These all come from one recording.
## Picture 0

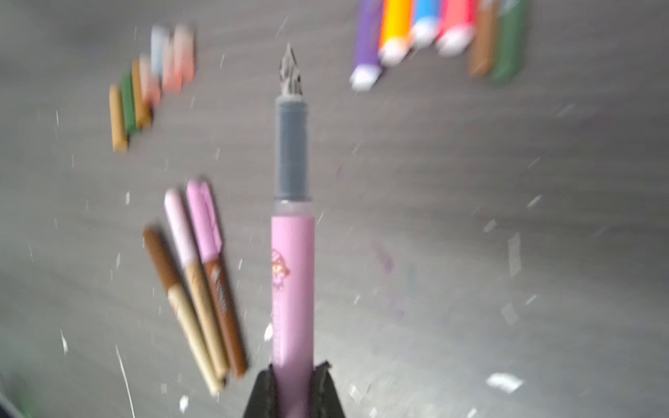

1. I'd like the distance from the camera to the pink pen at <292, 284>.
Around 8.9 cm
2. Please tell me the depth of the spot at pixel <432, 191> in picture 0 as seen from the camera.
Around 19.6 cm
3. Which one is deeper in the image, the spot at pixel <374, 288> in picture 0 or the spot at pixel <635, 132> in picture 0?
The spot at pixel <374, 288> in picture 0
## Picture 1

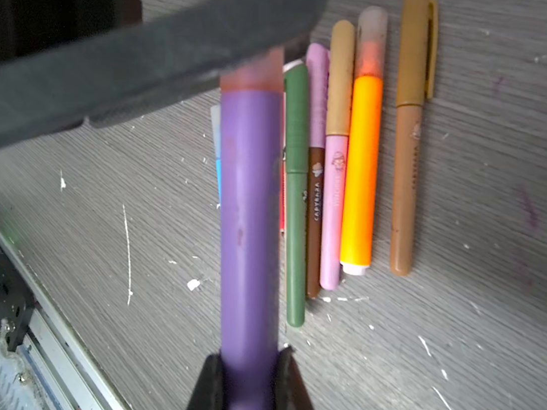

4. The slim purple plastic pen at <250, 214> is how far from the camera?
Around 7.0 cm
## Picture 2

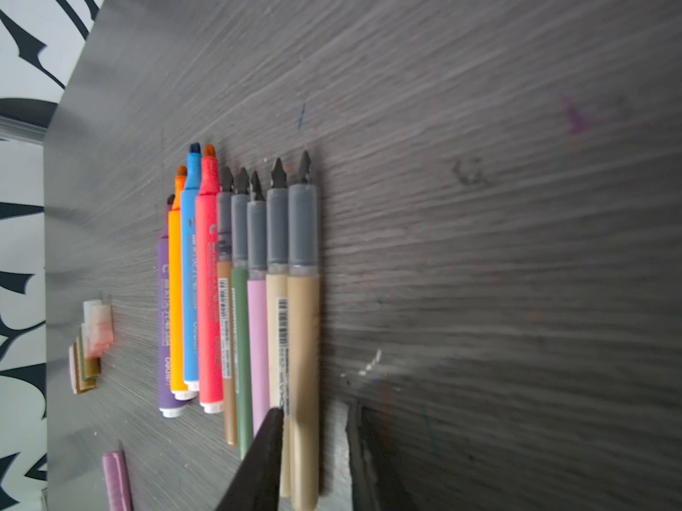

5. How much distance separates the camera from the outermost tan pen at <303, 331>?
Around 10.1 cm
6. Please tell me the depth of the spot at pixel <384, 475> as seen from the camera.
Around 6.6 cm
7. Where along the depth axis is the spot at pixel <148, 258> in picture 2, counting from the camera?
Around 21.0 cm
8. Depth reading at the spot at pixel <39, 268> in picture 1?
Around 34.3 cm
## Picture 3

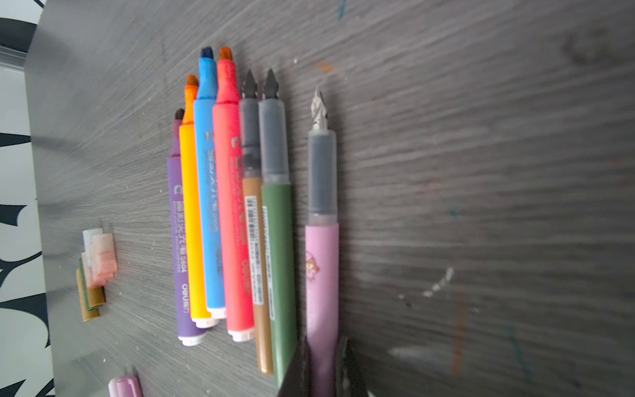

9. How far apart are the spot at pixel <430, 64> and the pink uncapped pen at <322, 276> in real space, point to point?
Around 6.9 cm
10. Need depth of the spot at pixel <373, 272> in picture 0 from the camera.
Around 20.9 cm
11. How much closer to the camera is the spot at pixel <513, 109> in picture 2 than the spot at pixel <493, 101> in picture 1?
9.0 cm
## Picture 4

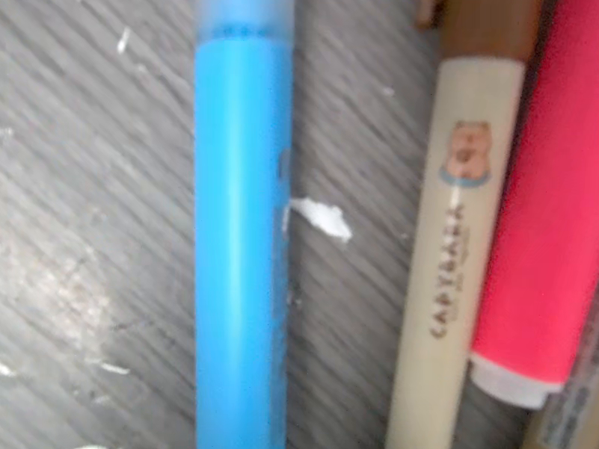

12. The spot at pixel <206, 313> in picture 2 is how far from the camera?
Around 13.1 cm
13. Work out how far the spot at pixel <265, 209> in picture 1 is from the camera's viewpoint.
Around 7.0 cm
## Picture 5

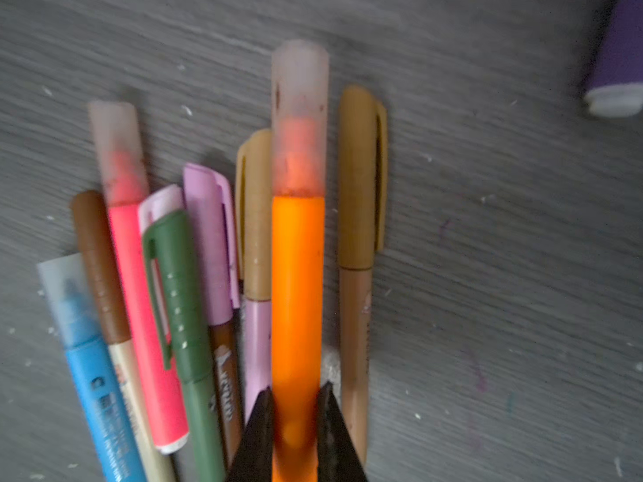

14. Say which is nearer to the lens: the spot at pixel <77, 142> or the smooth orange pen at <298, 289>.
The smooth orange pen at <298, 289>
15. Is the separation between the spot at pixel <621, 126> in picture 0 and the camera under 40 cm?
Yes
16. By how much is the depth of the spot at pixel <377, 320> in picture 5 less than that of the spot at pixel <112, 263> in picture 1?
16.4 cm
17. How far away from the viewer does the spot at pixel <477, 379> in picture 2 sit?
Around 7.7 cm
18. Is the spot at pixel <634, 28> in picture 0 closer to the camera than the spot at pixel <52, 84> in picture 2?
Yes
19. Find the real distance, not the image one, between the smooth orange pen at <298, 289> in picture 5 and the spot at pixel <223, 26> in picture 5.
Around 9.6 cm
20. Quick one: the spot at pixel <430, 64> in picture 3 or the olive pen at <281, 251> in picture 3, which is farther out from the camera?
The olive pen at <281, 251> in picture 3
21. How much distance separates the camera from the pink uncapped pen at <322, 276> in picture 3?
Around 8.7 cm
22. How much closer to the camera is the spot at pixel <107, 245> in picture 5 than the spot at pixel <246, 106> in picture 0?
14.1 cm
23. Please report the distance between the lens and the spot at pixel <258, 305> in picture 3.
Around 10.9 cm
